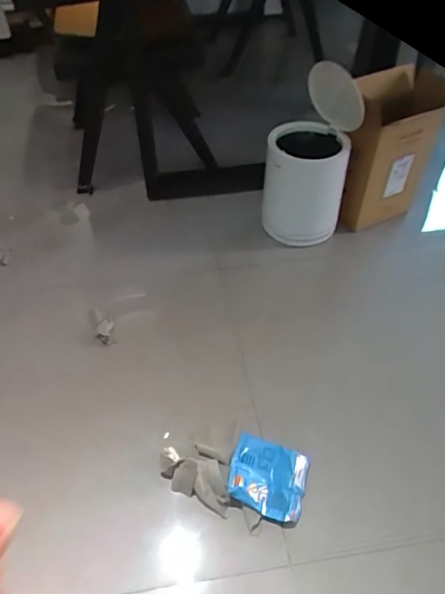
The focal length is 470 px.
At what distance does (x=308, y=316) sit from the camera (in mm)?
1526

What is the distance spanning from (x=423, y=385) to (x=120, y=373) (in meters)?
0.964

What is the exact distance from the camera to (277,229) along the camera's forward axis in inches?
56.08

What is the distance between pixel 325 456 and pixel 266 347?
392mm

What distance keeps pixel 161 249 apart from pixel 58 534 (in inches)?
36.19

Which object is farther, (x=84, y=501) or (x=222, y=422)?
(x=222, y=422)

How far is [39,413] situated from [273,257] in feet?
2.564

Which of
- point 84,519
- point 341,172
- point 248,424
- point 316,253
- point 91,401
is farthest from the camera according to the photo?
point 316,253

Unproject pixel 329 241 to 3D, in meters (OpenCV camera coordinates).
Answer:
(0.331, -0.173, 1.463)

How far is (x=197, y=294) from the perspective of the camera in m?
1.602

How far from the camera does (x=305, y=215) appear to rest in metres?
1.390

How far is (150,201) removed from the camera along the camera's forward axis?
157.4cm

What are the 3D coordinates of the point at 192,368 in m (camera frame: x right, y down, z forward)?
(-0.100, 0.237, 1.571)

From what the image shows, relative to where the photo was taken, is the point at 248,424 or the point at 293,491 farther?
the point at 248,424

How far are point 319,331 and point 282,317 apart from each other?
130 millimetres

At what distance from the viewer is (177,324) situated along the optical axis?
165.5 cm

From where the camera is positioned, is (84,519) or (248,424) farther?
(248,424)

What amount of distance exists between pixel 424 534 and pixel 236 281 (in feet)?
2.866

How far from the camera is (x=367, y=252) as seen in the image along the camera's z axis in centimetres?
149.2

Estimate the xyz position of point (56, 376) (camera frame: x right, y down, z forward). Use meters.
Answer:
(-0.429, 0.205, 1.218)

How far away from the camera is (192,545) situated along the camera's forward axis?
0.881 m

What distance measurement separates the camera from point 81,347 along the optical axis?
1.249m

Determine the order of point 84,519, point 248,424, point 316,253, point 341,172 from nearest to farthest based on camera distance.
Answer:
point 84,519, point 248,424, point 341,172, point 316,253
